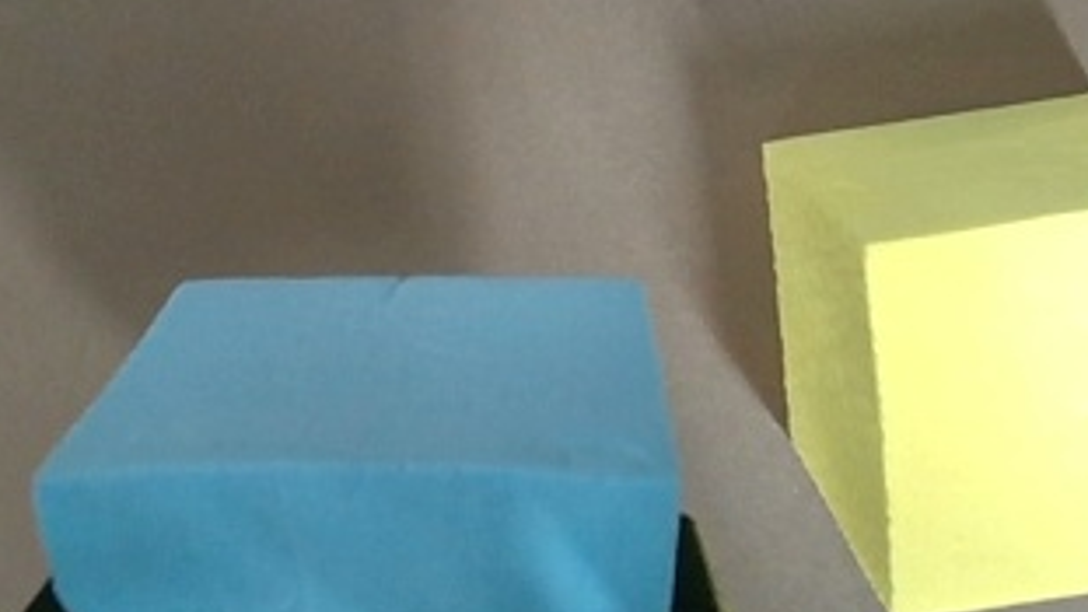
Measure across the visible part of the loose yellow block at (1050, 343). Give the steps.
Physical size: about 8.0 cm
Endpoints: (1016, 107), (1086, 592)
Apparent size = sqrt((1086 - 1016)^2 + (592 - 107)^2) = 490 px
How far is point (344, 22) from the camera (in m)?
0.24
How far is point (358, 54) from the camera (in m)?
0.24
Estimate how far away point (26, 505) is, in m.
0.26
